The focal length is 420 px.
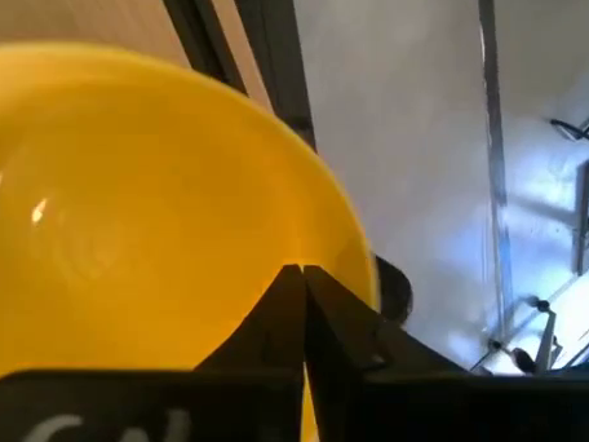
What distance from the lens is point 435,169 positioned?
1564 mm

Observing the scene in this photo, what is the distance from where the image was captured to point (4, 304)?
117 millimetres

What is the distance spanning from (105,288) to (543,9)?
1928 millimetres

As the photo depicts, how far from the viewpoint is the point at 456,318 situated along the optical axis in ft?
6.333

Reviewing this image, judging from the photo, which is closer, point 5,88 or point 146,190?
point 5,88

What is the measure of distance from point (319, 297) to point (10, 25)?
0.368ft

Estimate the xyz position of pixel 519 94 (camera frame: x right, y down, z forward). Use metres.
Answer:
(0.862, -0.483, 1.680)

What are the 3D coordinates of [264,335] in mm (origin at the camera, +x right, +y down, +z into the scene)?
(-5, 19, 69)

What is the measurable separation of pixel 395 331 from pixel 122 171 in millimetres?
93

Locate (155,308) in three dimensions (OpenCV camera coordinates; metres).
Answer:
(-0.048, 0.030, 0.141)

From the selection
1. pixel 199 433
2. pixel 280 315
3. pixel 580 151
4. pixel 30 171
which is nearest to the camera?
pixel 199 433

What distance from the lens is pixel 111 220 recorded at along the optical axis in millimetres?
131

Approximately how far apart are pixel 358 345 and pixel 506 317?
2.389 metres

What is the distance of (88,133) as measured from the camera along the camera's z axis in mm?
113

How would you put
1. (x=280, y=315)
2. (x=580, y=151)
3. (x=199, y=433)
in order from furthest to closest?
(x=580, y=151)
(x=280, y=315)
(x=199, y=433)

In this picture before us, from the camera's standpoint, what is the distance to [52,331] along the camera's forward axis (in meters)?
0.126

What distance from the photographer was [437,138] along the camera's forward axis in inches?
59.78

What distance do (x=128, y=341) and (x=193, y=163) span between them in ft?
0.212

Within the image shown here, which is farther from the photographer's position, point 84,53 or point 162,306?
point 162,306

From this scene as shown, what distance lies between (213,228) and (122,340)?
4.9 cm

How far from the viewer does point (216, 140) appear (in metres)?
0.119

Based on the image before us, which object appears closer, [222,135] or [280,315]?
[280,315]

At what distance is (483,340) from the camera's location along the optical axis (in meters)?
2.115
